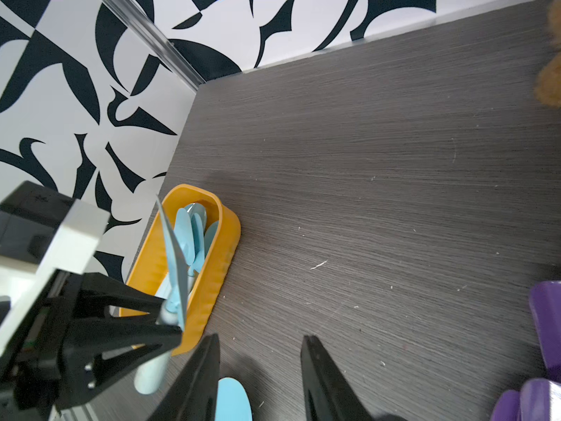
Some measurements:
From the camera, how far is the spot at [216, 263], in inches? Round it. About 13 inches
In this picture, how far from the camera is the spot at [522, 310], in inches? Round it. About 8 inches
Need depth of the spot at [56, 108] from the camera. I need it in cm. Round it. About 42 centimetres
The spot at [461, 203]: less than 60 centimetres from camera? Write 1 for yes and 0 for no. 1
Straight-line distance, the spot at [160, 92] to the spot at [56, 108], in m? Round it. About 0.22 metres
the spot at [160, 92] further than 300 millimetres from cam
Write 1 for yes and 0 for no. 1
